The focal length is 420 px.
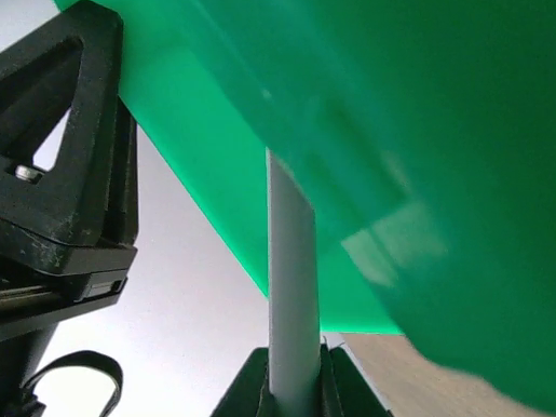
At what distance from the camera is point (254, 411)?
0.063 m

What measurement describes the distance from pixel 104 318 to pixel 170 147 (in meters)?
0.407

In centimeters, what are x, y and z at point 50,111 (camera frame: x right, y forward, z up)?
(-8.3, 15.5, 3.5)

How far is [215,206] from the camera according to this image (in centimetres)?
13.8

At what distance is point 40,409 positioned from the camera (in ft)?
0.504

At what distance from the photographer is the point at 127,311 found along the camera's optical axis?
0.492 metres

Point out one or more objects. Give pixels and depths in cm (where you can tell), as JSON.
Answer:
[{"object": "green tray", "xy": [466, 122]}, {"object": "pale scoop handle", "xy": [294, 264], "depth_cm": 8.0}]

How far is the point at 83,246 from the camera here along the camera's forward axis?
12.9 cm

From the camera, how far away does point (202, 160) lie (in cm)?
14.0

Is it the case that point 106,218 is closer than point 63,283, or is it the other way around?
point 63,283

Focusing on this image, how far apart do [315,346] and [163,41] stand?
11.5 centimetres

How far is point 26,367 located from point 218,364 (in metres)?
0.409

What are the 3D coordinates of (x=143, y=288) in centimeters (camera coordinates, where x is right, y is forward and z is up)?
(-15.8, 49.7, -9.5)

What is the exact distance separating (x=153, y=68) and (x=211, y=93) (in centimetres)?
2.3

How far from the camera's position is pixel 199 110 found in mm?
141

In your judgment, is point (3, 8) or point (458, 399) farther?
point (3, 8)

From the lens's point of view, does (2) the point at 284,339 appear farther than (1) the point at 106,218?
No

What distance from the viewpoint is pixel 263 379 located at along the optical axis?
0.074m
